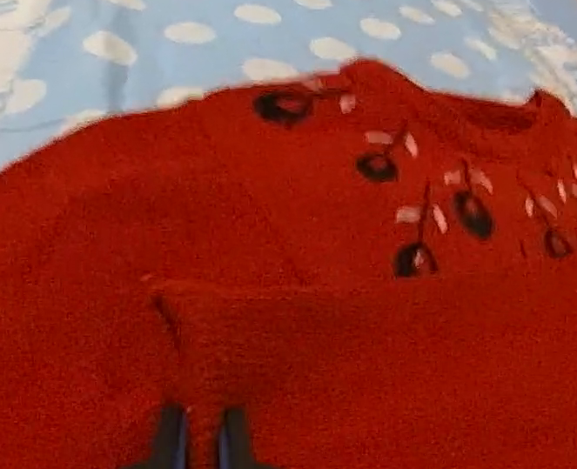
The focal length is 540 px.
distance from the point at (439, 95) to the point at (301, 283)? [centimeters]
Around 16.6 cm, point to point.
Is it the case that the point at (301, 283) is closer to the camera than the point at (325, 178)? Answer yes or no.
yes
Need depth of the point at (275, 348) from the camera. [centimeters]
14.9 cm, roughly.
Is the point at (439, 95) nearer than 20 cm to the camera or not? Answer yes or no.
no
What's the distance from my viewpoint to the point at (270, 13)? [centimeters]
Close to 34.1 cm.
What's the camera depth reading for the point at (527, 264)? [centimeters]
Around 22.4 cm.
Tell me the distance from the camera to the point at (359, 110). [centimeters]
26.6 cm or so.
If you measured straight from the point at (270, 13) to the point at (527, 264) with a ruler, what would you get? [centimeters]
~23.2 cm
